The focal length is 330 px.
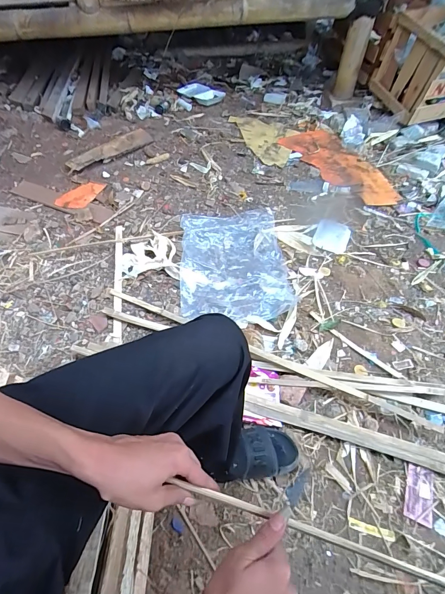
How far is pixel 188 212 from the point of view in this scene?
4.367 ft

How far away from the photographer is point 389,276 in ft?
3.705

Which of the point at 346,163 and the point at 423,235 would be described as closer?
the point at 423,235

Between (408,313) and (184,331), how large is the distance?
0.881 m

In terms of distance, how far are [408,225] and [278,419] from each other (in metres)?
0.950

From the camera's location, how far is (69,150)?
1.555 m

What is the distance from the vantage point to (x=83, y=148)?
1.565 m

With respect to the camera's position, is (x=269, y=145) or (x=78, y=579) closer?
(x=78, y=579)

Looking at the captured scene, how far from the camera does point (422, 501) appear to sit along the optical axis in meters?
0.732

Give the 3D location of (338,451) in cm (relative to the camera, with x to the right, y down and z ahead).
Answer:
(27.7, 36.9, 79.4)

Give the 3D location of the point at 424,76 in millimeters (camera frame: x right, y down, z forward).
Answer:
(869, -944, 1428)

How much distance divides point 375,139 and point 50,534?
1.807 m

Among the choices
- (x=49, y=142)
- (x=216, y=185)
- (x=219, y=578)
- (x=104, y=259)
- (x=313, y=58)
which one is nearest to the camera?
(x=219, y=578)

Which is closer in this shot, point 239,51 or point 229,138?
point 229,138

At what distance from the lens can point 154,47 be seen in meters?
2.007

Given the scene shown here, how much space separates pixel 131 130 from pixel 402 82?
4.326 feet

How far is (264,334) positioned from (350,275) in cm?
39.0

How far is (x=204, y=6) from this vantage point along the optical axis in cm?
136.6

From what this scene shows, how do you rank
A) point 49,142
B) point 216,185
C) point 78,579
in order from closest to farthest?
1. point 78,579
2. point 216,185
3. point 49,142

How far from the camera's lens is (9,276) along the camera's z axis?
1.117m

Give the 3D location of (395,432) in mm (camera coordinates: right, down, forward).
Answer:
(430, 335, 830)

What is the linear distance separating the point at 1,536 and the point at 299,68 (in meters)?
2.450

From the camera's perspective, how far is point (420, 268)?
1.147 metres
